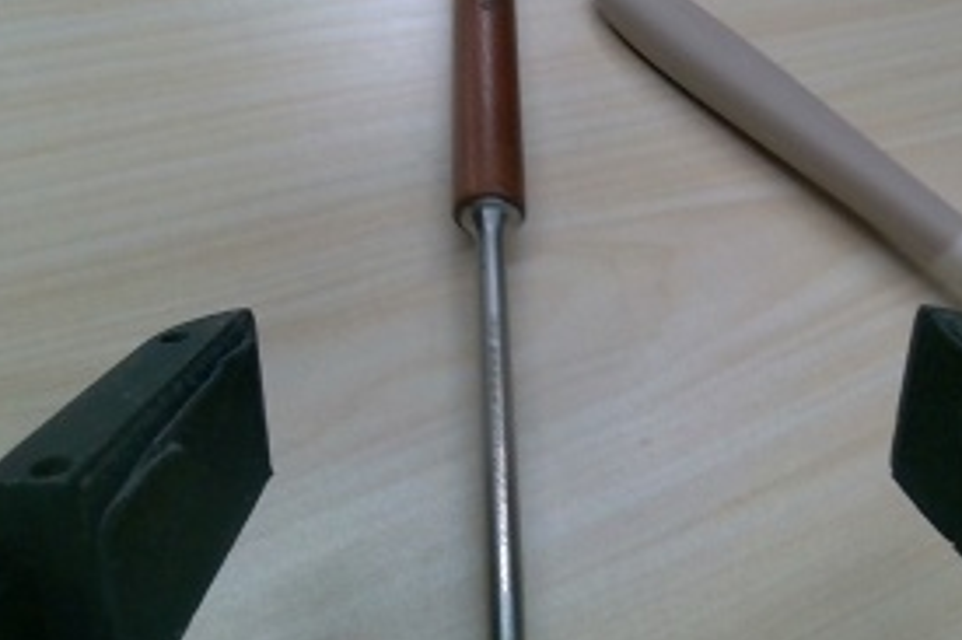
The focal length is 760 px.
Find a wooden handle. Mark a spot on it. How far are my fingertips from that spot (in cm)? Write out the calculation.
Where the fingertips would meet: pixel (572, 348), depth ≈ 11.4 cm
Wooden handle: pixel (487, 131), depth ≈ 18.3 cm
Ahead = object depth - fingertip depth = 18.3 - 11.4 = 6.9 cm
Right of the fingertips ≈ -1.4 cm
Down from the fingertips ≈ -4.8 cm
Distance = √(ahead² + right² + down²) = √(6.9² + (-1.4)² + (-4.8)²) = 8.5 cm
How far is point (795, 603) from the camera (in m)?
0.15
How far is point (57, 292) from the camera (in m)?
0.17
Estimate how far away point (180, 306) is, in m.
0.17
